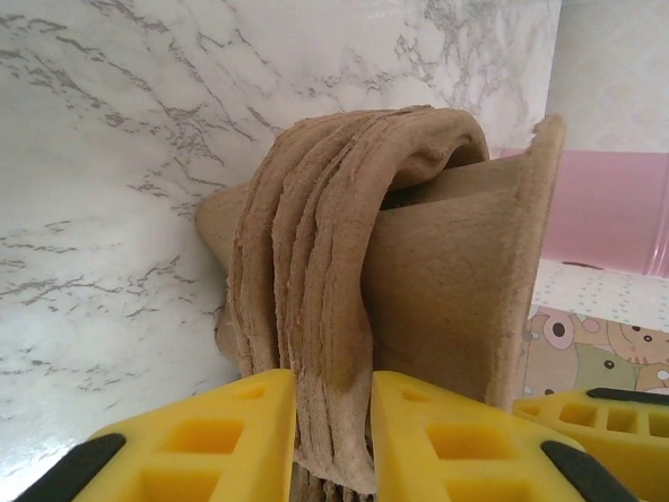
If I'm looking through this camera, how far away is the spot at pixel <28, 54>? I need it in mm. Around 96 millimetres.
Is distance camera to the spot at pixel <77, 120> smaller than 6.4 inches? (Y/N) Y.
